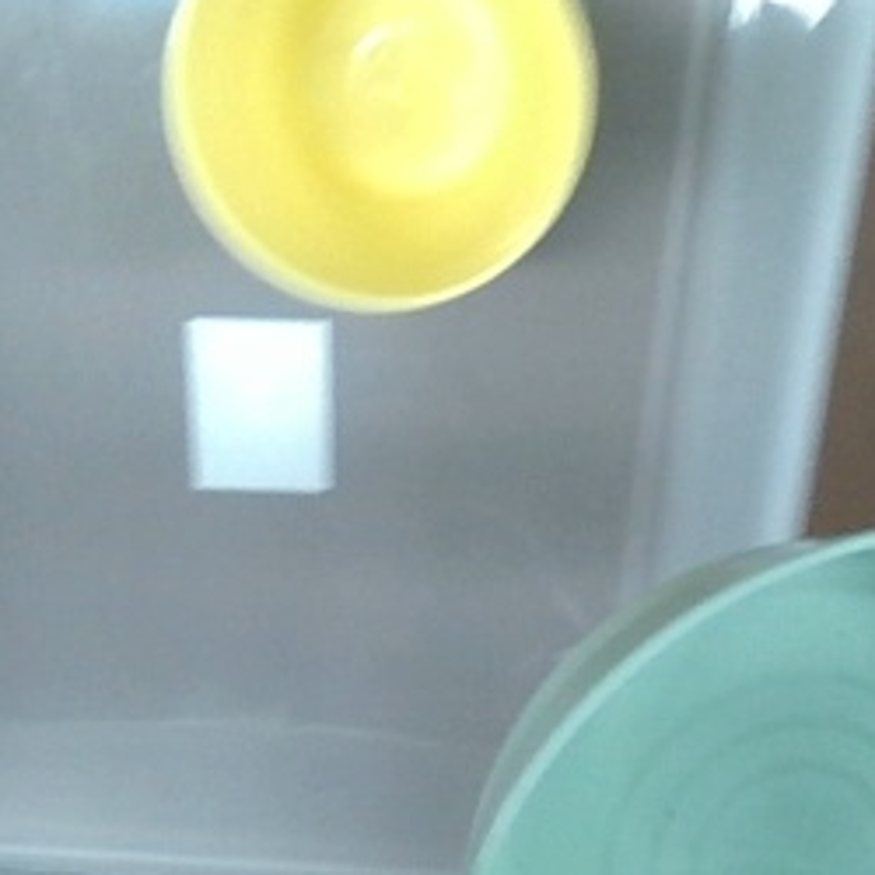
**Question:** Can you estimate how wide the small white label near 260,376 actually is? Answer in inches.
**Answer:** roughly 1.4 in

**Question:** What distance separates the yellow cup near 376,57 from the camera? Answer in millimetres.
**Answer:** 322 mm, roughly.

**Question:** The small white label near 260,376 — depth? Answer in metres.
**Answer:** The camera is 0.353 m from the small white label near 260,376.

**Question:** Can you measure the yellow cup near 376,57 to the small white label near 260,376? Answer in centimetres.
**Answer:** About 8.5 cm apart.

